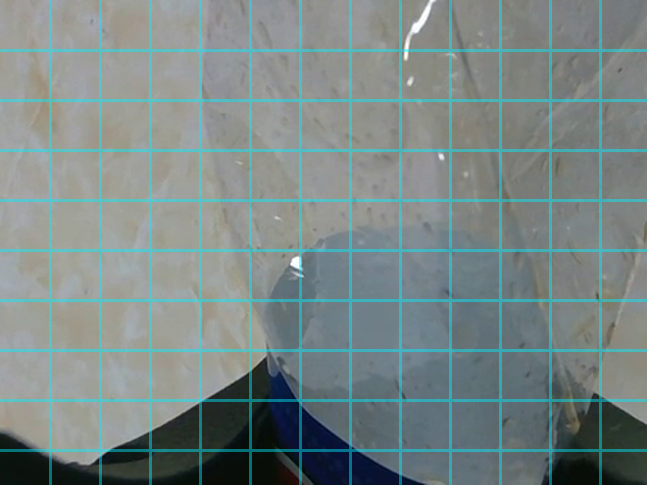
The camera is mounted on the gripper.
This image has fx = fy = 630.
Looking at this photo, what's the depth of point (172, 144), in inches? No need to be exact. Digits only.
13
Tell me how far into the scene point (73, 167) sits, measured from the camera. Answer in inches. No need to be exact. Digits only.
15
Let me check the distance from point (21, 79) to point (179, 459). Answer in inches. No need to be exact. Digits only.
16
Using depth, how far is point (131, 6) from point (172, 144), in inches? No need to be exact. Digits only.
3
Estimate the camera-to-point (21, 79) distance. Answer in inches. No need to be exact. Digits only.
16
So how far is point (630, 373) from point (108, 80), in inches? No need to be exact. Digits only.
12
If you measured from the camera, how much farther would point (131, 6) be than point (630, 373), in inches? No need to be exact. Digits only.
6
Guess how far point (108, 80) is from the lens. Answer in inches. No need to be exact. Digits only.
14
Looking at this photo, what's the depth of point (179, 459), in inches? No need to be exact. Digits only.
3
